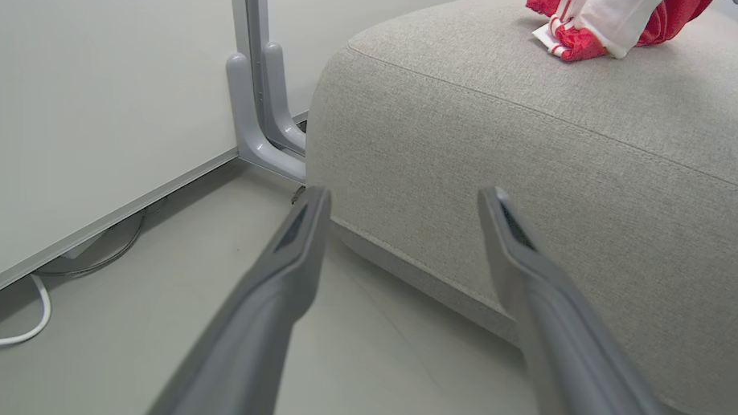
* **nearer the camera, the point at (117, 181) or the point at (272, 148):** the point at (117, 181)
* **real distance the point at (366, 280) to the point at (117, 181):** 0.365 m
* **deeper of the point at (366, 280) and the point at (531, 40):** the point at (366, 280)
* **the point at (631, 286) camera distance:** 0.310 m
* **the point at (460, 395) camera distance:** 0.478 m
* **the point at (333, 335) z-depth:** 0.535 m
